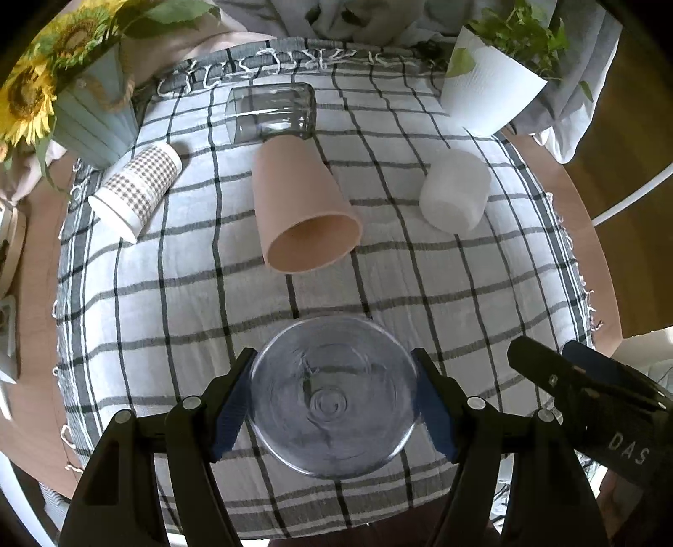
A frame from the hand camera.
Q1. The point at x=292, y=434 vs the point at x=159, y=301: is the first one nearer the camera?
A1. yes

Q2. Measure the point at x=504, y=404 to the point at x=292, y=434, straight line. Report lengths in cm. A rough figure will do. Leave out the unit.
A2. 24

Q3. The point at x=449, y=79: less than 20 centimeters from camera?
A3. no

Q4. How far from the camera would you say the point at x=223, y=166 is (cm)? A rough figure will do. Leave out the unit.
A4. 24

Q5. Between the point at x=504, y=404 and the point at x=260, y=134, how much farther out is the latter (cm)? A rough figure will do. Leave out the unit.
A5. 4

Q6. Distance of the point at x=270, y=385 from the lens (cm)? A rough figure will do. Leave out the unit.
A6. 9

